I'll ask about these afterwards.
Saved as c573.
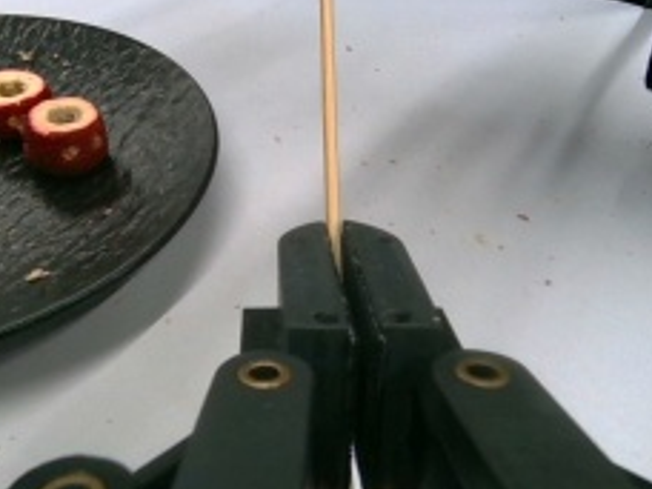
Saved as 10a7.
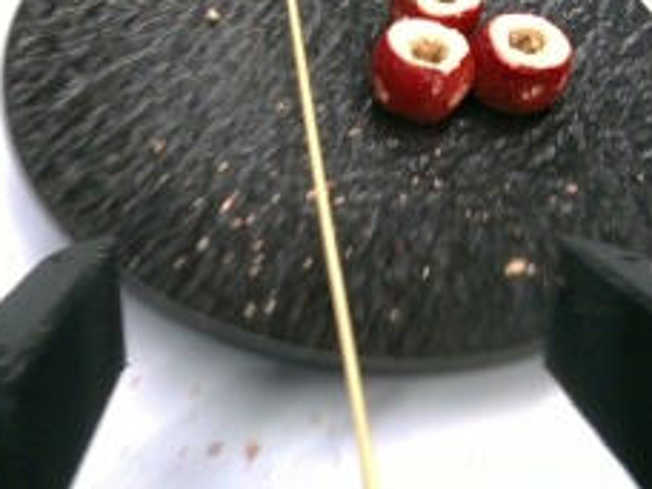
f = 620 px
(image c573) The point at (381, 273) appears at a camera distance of 0.092 meters.
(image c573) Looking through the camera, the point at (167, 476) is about 0.065 meters away.
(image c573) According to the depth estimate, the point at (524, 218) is 0.253 meters from the camera.
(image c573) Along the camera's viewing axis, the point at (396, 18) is 0.387 meters out.
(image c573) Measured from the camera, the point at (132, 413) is 0.167 meters away.
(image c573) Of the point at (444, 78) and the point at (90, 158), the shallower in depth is the point at (90, 158).
